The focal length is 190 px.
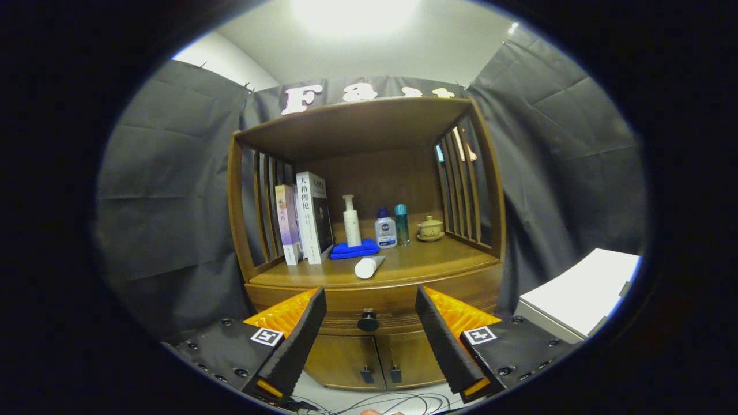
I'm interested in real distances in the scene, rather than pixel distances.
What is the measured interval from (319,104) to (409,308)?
1295 millimetres

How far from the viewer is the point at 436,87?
1107mm

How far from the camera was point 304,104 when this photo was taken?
976 mm

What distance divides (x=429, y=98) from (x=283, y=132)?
0.339 metres

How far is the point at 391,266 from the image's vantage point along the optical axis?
392mm

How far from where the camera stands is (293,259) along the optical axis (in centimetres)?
45.4

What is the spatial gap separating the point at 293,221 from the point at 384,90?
1208 mm

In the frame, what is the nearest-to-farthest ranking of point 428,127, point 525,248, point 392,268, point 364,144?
point 392,268
point 428,127
point 364,144
point 525,248

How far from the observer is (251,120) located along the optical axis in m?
0.888

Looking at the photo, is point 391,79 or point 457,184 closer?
point 457,184

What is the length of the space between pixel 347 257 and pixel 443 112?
48.1 cm

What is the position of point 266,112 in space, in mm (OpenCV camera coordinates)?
(-704, -773, 913)

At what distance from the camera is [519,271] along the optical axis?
775 mm

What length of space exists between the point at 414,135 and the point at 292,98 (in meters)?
1.035

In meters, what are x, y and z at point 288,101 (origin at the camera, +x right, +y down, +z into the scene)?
(-0.576, -0.878, 0.955)

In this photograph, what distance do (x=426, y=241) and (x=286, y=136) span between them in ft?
1.742

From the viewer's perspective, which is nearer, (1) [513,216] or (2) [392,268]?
(2) [392,268]

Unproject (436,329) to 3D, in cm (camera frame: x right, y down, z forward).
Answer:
(3.7, 7.8, 8.7)

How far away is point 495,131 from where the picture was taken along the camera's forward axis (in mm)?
977

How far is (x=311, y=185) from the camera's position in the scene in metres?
0.466

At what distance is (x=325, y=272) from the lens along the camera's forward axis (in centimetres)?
39.1

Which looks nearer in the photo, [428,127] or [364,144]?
[428,127]

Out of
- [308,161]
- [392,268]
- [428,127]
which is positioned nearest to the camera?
[392,268]
